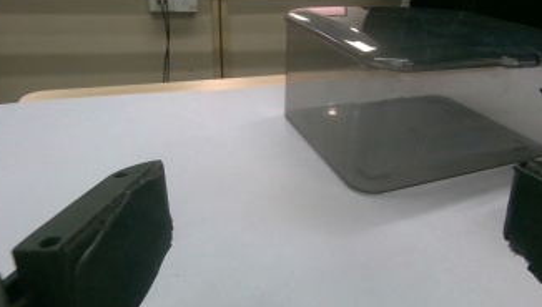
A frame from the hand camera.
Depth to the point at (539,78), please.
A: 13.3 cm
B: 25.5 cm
B: 25.5 cm

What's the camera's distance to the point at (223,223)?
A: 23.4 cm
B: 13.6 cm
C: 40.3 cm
A: 23.4 cm

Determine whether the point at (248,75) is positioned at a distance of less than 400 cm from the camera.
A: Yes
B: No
A: Yes

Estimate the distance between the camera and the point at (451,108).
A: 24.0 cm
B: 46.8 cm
A: 24.0 cm

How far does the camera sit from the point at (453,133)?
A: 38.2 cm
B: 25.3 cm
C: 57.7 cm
B: 25.3 cm

